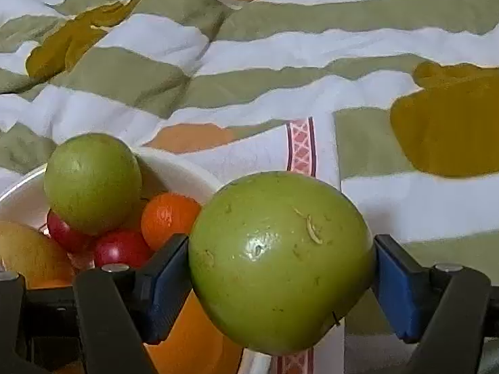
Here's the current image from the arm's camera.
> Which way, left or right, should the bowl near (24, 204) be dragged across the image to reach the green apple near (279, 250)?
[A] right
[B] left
[A] right
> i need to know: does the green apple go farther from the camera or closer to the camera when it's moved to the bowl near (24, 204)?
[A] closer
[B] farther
[B] farther
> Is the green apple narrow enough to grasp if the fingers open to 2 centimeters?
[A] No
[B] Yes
[A] No
